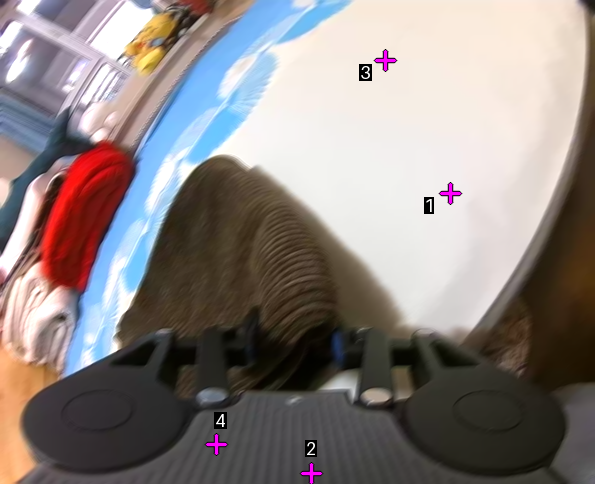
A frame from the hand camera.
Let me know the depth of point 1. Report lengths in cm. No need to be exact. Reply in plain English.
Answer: The camera is 15 cm from point 1.
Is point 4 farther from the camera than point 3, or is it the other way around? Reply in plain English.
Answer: That's point 3.
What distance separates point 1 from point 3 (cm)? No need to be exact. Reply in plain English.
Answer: Straight line: 18 cm.
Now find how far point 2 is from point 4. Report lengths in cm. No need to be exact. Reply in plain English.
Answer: Around 2 cm, point to point.
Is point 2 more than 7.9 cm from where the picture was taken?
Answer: No
